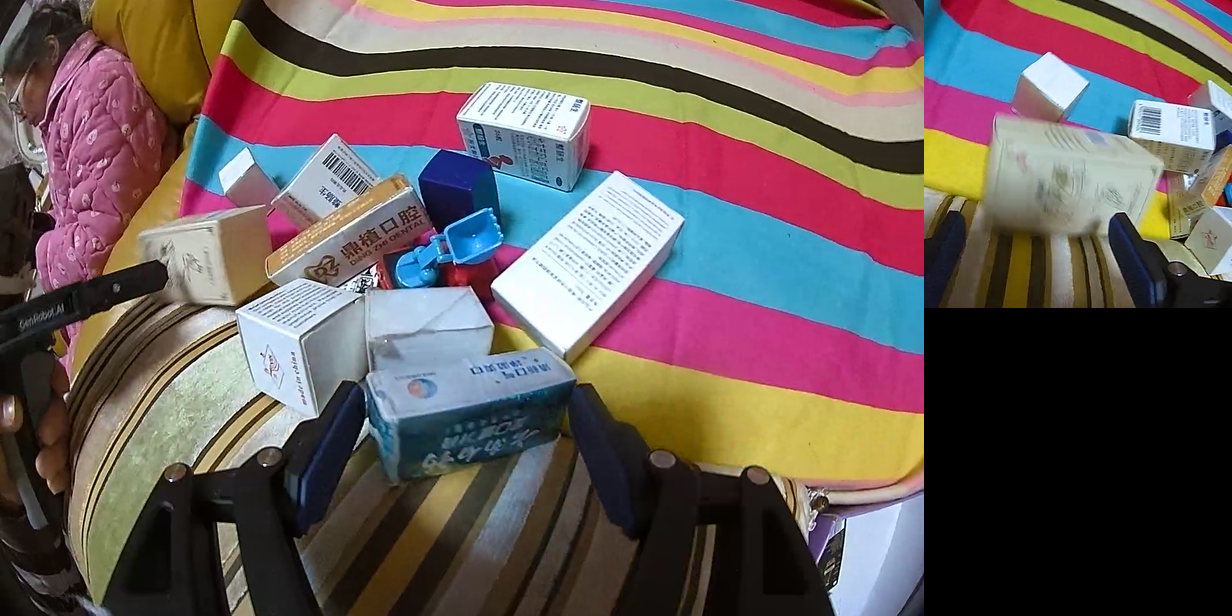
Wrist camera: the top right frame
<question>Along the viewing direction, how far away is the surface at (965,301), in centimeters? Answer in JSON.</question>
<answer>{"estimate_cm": 9.0}</answer>
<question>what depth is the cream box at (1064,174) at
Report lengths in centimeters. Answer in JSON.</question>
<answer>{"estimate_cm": 12.4}</answer>
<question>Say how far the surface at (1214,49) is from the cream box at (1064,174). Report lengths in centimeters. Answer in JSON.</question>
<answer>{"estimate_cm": 43.3}</answer>
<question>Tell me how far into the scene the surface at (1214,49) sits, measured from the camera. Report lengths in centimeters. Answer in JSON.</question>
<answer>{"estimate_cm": 40.5}</answer>
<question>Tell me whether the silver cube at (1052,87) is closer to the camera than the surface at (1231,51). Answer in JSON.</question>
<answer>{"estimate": true}</answer>
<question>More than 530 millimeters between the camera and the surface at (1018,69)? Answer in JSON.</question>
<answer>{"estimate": false}</answer>
